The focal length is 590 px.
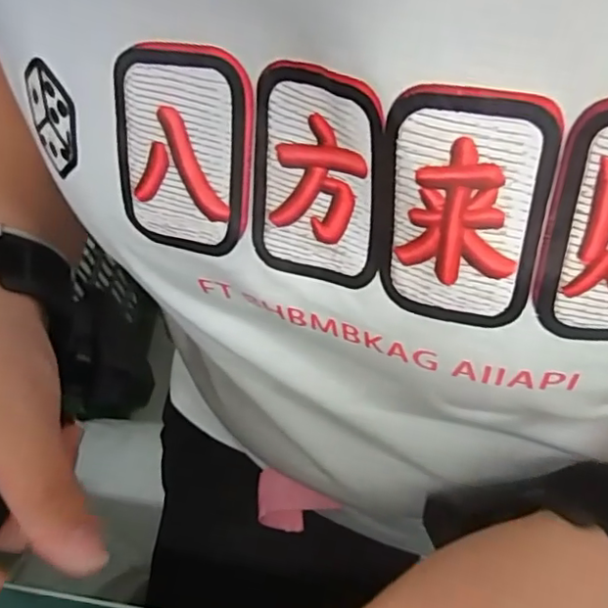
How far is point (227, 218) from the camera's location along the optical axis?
7.22 inches

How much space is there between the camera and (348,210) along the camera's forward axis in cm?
16.7

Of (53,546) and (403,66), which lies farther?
(53,546)

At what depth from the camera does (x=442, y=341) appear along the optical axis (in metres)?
0.165

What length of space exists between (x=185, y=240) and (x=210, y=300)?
1.06 inches

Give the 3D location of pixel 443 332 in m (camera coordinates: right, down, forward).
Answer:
(0.039, 0.008, 0.163)

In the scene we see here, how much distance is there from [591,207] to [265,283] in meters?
0.094

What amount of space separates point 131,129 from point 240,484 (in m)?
0.330

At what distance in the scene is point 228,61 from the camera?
0.549 ft

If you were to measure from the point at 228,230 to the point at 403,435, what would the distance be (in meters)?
0.118

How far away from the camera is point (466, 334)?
6.30 inches

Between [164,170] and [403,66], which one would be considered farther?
[164,170]

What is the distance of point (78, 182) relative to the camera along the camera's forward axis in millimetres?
207

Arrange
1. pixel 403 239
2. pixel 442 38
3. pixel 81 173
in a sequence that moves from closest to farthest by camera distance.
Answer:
1. pixel 442 38
2. pixel 403 239
3. pixel 81 173

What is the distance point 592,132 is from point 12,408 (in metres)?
0.195

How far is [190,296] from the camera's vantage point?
21.3cm

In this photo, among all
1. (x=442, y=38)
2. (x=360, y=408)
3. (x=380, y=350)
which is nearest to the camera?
(x=442, y=38)

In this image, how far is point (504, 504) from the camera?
20.9cm

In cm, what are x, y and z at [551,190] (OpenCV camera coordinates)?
(5.8, -2.6, 14.1)

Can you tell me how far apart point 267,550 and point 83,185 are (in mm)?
318

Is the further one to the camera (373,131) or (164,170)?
(164,170)

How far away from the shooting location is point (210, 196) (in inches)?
7.17

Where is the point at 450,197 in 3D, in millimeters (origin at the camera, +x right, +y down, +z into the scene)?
(36, -25, 146)
